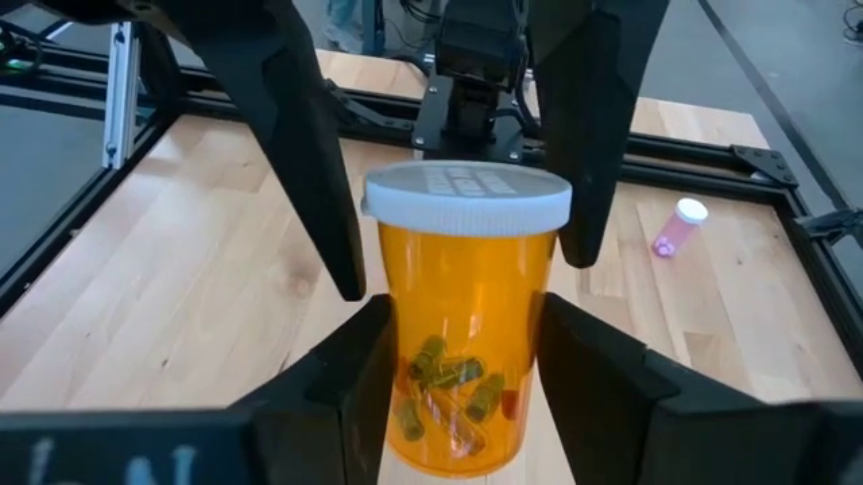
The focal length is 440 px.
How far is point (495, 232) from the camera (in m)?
0.079
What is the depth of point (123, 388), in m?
0.320
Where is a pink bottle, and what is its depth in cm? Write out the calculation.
Position in the image: (691, 210)
Endpoints: (654, 252), (699, 202)
Size in the image = sqrt((699 - 654)^2 + (252 - 202)^2) = 67 px
Actual size: about 6.5 cm
Depth = focal length * actual size / size in the image = 440 * 6.5 / 67 = 42.7 cm
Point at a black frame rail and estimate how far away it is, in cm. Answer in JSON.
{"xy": [732, 173], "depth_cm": 52.0}
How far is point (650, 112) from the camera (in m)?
0.595
